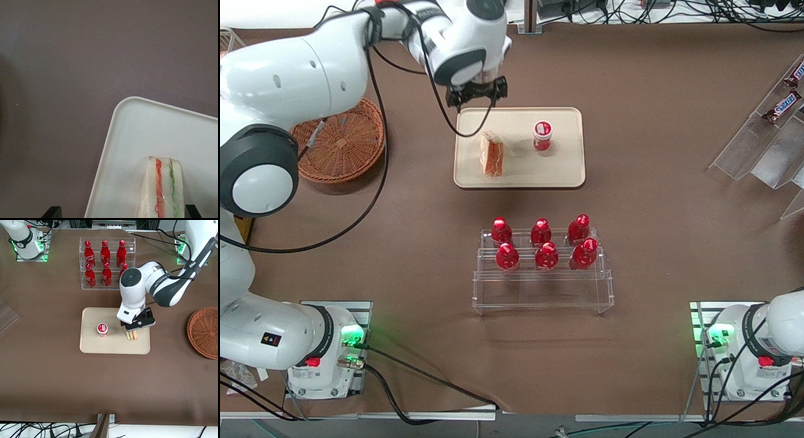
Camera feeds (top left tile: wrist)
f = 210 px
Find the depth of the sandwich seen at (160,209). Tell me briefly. Its depth is about 24.6 centimetres.
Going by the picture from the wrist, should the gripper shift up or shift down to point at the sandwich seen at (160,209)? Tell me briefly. Down, in its own frame.
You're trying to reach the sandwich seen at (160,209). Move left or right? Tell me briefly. Right, judging by the image.
